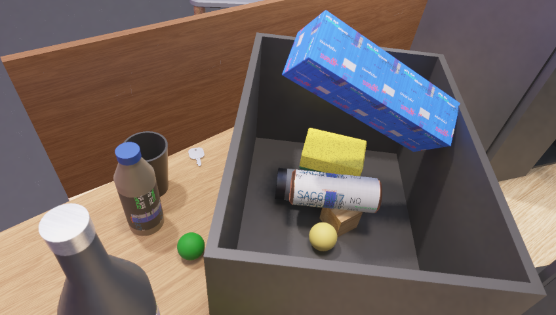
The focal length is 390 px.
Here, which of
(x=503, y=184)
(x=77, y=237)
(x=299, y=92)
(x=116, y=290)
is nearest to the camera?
(x=77, y=237)

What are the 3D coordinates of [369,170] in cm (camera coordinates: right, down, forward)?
(17.2, 2.5, 72.3)

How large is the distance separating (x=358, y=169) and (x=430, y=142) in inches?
4.84

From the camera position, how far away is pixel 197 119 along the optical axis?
41.05 inches

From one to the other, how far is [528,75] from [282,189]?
40.4 cm

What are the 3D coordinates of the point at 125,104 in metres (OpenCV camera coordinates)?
(-0.349, -0.121, 0.881)

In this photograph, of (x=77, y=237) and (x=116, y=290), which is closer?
(x=77, y=237)

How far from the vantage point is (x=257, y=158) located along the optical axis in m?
0.721

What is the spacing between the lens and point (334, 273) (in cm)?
33.6

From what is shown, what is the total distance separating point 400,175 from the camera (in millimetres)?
722

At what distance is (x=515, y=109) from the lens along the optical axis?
603 millimetres

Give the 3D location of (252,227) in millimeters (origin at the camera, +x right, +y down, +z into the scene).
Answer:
(-41, 111, 614)

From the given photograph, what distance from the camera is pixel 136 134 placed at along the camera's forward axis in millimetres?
602

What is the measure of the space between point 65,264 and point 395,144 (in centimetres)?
61.6

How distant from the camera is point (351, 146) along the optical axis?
630 mm

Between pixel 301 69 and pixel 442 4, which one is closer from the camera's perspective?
pixel 301 69

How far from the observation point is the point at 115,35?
773 mm

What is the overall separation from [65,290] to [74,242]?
0.075 metres

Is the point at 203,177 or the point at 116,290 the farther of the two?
the point at 203,177

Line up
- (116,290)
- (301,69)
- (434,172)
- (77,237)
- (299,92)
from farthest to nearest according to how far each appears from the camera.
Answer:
(299,92), (434,172), (301,69), (116,290), (77,237)

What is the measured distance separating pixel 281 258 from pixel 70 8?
103.28 inches

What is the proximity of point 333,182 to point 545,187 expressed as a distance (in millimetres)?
465

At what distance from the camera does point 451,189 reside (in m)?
0.513
